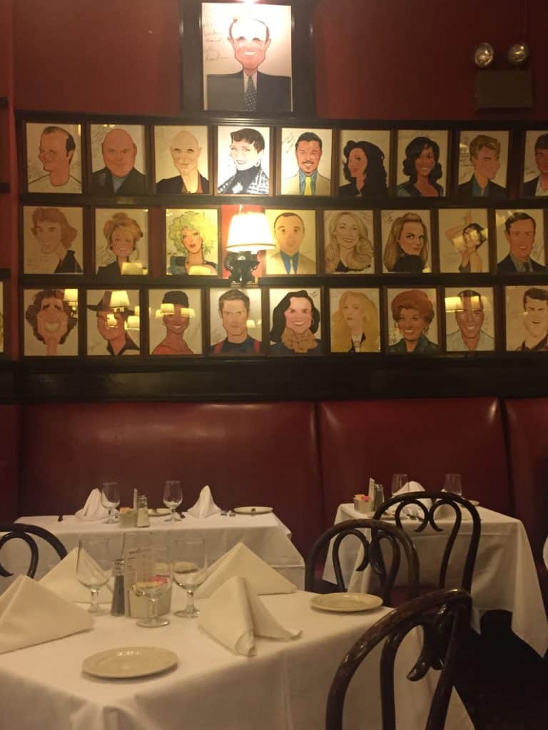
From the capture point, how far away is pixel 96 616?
2.24m

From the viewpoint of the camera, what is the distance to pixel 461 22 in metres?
5.64

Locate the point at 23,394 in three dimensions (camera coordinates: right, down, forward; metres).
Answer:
(-1.46, 0.17, 5.15)

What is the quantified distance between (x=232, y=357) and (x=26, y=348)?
1220 millimetres

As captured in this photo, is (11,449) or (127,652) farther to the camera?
(11,449)

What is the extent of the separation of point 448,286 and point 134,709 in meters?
4.34

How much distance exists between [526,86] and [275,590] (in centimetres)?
431

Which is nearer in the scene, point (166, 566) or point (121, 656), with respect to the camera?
point (121, 656)

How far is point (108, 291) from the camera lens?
208 inches

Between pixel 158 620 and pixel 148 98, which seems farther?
pixel 148 98

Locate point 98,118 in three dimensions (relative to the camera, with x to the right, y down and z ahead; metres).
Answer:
(-1.06, -1.48, 5.29)

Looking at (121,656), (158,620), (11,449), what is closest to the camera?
(121,656)

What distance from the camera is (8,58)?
511cm

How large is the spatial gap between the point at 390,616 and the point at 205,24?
4607 millimetres

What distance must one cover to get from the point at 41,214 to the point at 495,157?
2.87 metres

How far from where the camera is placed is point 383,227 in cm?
553

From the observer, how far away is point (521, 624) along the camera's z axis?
3902 mm

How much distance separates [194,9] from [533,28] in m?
2.18

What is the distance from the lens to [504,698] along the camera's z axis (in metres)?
3.99

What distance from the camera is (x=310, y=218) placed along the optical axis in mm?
5465

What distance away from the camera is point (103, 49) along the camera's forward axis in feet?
17.5

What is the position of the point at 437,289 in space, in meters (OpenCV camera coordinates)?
(1.04, -0.48, 5.56)

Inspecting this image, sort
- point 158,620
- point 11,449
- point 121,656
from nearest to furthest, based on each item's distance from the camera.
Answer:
1. point 121,656
2. point 158,620
3. point 11,449
